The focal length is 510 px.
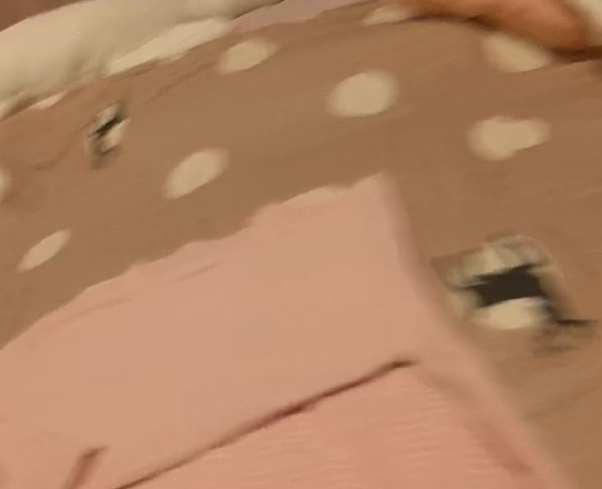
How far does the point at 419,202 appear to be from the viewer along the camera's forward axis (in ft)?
1.254

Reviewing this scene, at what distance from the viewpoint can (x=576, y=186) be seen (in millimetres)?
346

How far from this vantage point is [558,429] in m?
0.206

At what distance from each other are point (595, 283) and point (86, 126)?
24.84 inches

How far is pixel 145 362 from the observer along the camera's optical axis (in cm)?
32.8

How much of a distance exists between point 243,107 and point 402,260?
34.1cm

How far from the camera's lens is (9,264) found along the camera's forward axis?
565 mm

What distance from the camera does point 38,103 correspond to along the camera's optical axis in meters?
0.690

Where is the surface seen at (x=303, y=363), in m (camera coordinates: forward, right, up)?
(0.279, 0.002, -0.067)

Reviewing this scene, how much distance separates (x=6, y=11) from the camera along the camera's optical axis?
1.207m

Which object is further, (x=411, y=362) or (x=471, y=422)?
(x=411, y=362)

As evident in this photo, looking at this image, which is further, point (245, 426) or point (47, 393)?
point (47, 393)

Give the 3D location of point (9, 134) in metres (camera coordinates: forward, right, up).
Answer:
(0.656, -0.417, 0.189)

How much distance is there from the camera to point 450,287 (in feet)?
0.989

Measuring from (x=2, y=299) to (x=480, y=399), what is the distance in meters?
0.506

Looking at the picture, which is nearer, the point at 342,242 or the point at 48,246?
the point at 342,242

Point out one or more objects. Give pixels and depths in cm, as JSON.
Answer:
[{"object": "brown polka-dot duvet", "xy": [544, 89], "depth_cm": 47.1}, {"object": "white plush goose", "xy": [126, 32], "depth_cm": 78.1}]
